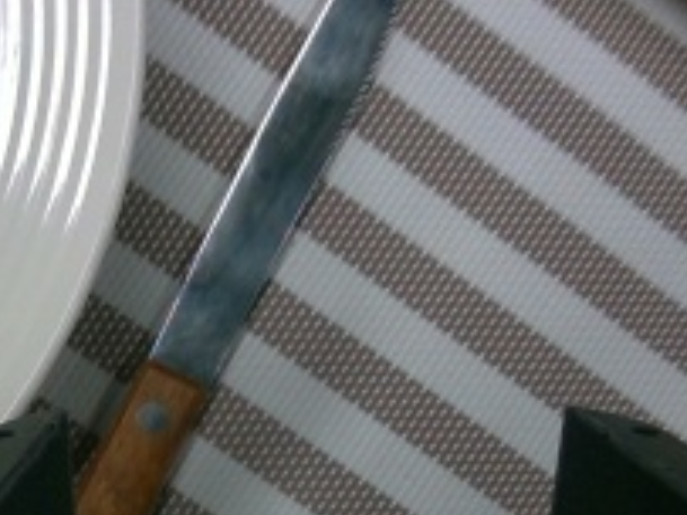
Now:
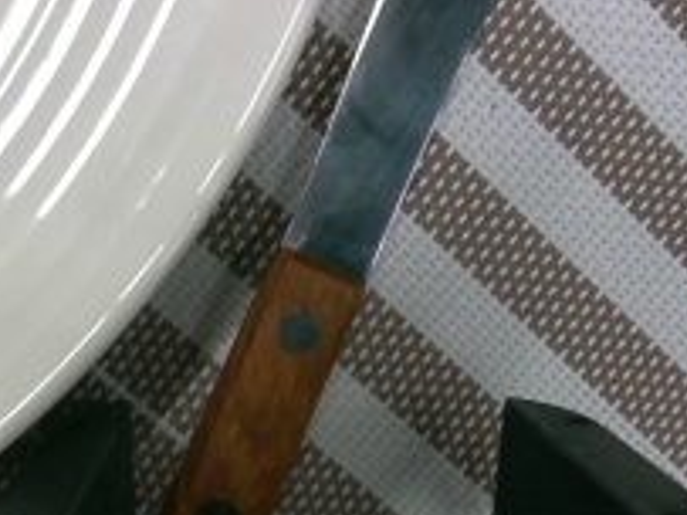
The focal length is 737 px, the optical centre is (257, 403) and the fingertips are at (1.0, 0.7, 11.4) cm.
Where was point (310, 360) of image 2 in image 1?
[160, 438]
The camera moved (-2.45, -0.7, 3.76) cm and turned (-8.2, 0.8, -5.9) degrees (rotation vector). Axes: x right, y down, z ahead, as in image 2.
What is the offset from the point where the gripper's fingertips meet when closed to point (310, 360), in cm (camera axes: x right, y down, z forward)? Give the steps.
In image 1: (160, 438)
Lens distortion: small
Corrected for the turn = (160, 438) rotated by (8.2, -0.8, 5.9) degrees = (151, 322)
Shift in x = 151 − 310 = -159 px
Pixels from centre = 151 − 257 = -106 px
Depth = (focal length × move right − pixels from centre × move ahead) ÷ shift = (737 × (-2.45) − (-106) × 3.76) ÷ (-159) = (-1805.65 − (-398.56)) ÷ (-159) = -1407.09 ÷ (-159) = 8.8 cm
Right of the camera = (x − centre x) × depth ÷ focal length = (310 − 257) × 8.8 ÷ 737 = 0.6 cm
Down from the camera = (y − centre y) × depth ÷ focal length = (360 − 403) × 8.8 ÷ 737 = -0.5 cm
From the fingertips = (right, down, depth) − fingertips = (0.6, -0.5, 8.8) − (1.0, 0.7, 11.4) = (-0.4, -1.2, -2.6) cm
Is that point where the fingertips would close? no
